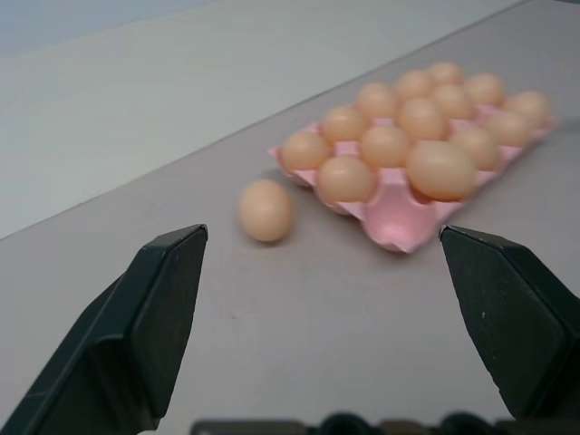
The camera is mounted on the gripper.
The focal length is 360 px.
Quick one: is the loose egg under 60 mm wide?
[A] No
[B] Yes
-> B
